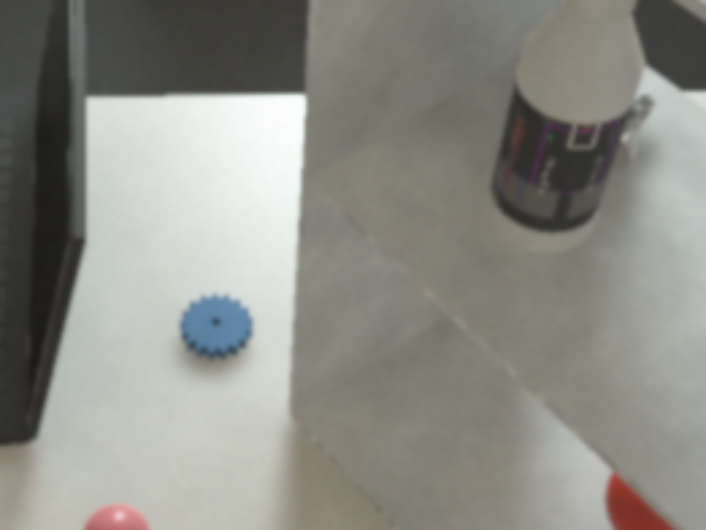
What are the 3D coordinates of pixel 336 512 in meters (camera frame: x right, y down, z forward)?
(-0.011, 0.160, 0.813)

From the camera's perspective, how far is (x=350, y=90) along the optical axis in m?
0.644

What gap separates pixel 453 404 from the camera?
0.866 m

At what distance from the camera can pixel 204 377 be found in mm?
872

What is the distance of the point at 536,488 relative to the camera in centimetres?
83.0

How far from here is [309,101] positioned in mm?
628

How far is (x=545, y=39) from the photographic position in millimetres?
568

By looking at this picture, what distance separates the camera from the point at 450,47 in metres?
0.682

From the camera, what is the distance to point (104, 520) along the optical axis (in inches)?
29.56
